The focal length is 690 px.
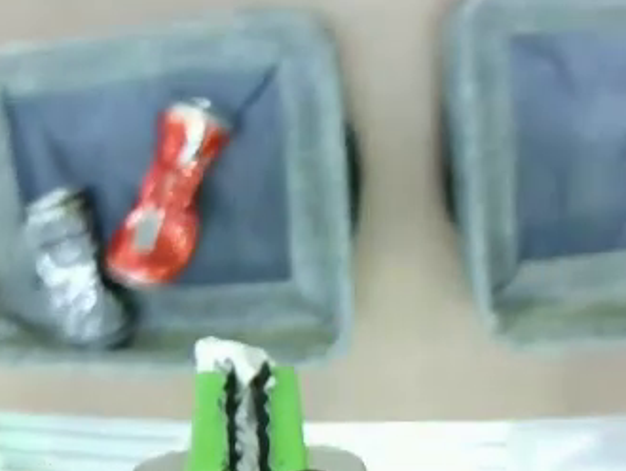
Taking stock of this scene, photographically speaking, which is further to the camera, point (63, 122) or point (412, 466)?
point (412, 466)

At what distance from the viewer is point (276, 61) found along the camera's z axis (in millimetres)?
452

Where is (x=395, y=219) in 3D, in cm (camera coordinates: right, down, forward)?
(5.8, -1.1, 48.6)

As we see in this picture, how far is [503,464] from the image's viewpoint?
701mm

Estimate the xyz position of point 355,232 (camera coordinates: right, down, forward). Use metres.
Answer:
(0.030, -0.002, 0.489)

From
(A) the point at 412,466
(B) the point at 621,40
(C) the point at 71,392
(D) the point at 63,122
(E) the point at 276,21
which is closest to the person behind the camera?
(E) the point at 276,21

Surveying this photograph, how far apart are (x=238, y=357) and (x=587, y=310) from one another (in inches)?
14.72

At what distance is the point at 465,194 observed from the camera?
417 millimetres

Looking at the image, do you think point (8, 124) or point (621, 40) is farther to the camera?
point (8, 124)

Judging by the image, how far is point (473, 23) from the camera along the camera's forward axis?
1.263 feet

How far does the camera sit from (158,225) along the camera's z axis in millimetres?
453

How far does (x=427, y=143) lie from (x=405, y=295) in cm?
11.1

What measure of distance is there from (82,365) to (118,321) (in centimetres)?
4.6

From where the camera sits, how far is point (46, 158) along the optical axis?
48.4 centimetres

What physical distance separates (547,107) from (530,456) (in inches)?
16.04

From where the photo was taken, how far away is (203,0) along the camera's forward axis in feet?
1.484

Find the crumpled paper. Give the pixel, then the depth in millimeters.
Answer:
(239, 371), 142 millimeters

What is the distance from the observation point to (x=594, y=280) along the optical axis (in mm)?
478
